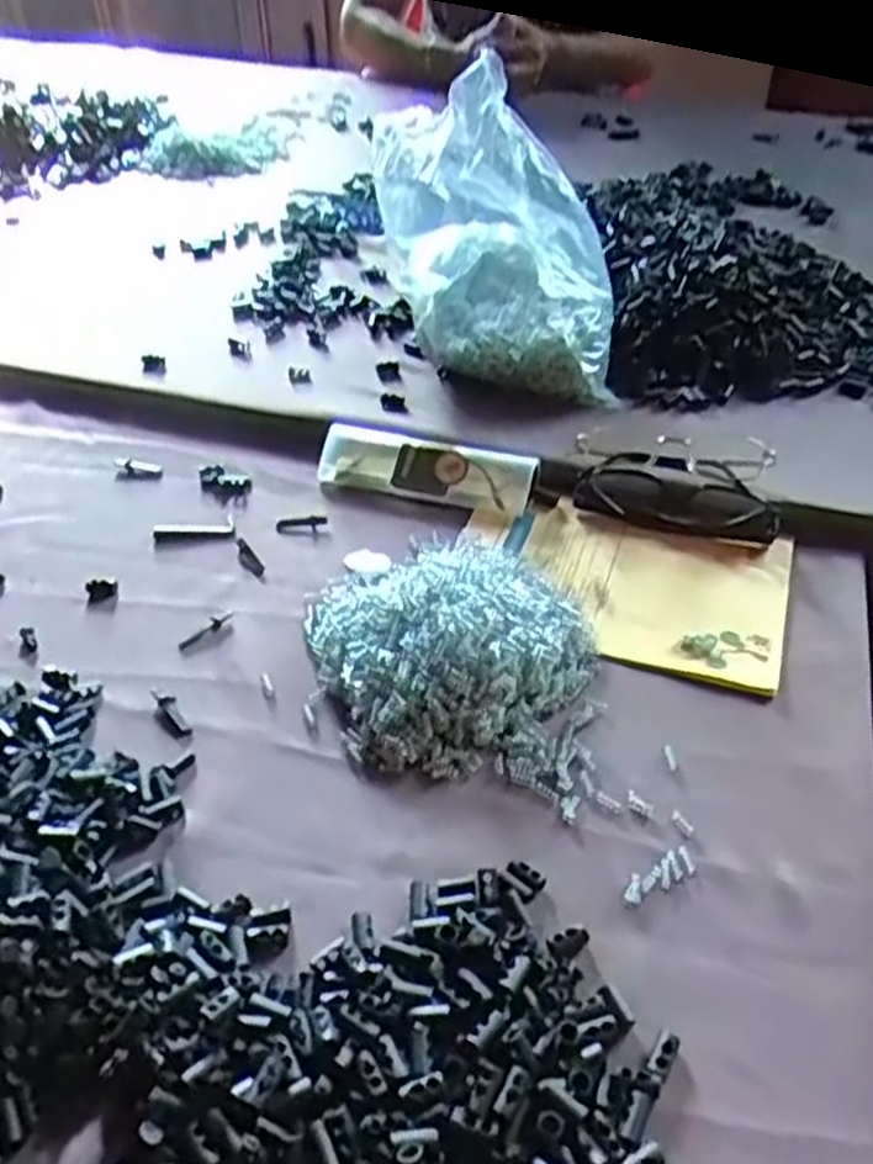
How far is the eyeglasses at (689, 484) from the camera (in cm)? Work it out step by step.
Endpoints: (573, 498), (779, 511)
Actual span: about 13.8 cm
Apparent span = sqrt((779 - 573)^2 + (511 - 498)^2) = 206 px
Focal length: about 930 px
Depth = focal length * actual span / apparent span = 930 * 13.8 / 206 = 62.3 cm
